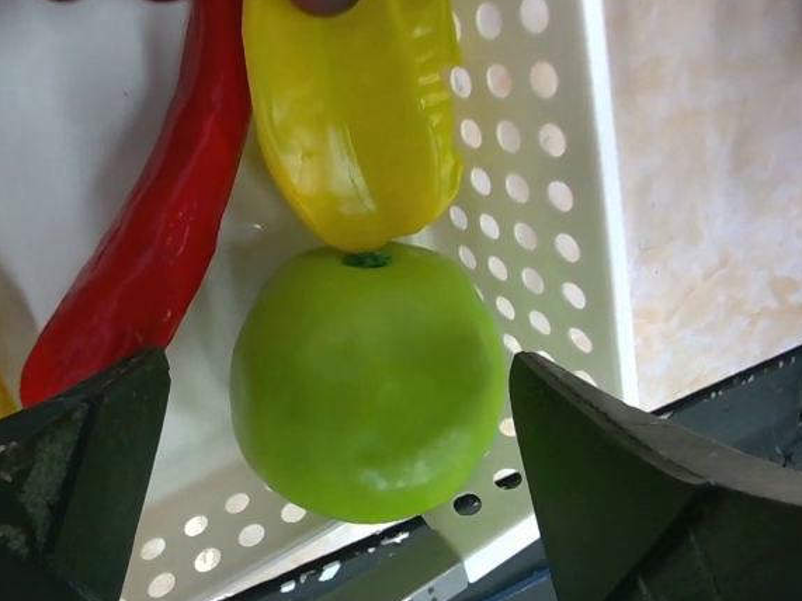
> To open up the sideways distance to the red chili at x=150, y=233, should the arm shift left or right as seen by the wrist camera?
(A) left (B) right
B
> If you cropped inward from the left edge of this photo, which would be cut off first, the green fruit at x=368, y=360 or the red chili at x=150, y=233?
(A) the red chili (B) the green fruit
A
